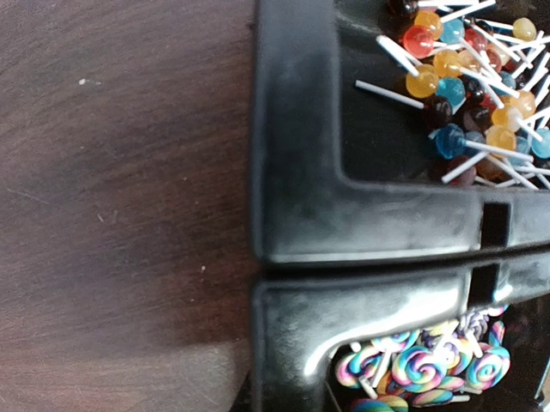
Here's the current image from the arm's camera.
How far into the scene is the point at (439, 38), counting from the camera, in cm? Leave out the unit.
10.9

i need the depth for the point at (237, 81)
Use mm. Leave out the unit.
102

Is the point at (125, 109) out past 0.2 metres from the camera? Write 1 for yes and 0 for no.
0

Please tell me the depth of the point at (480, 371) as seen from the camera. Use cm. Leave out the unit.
11.0

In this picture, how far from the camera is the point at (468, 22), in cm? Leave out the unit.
10.9

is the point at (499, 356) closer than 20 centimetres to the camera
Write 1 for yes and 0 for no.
1

